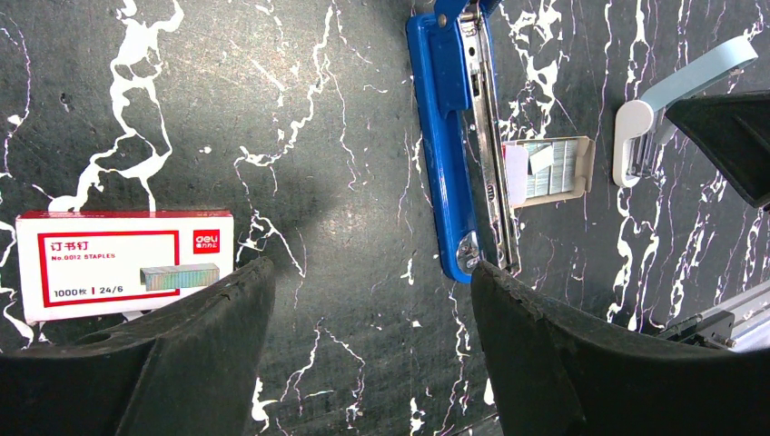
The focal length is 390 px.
Prompt: Quick sanity check: is the stapler near 448,32 closer than 7.3cm to the end effector tips? Write 1 for yes and 0 for no.
Response: 0

Prompt: So is the box near 108,262 left of the fingers, or right of them?
Response: left

Prompt: Could you estimate how far the box near 108,262 is from the camera, in centimeters? Digits only.
Response: 14

